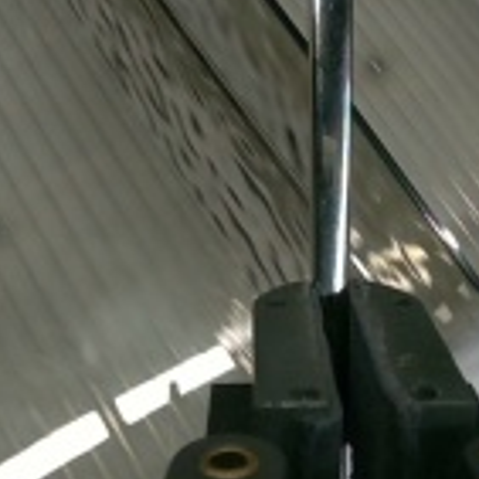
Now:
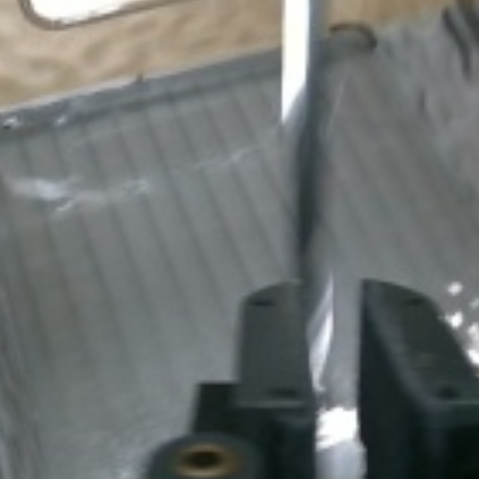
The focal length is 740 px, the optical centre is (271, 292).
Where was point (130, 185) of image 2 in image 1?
out of view
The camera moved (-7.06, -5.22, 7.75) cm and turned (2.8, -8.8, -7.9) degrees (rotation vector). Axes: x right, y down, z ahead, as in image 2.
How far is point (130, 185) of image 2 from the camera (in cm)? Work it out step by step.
Match in image 1: out of view, so can't triangulate
Depth by eye ~ 23.7 cm
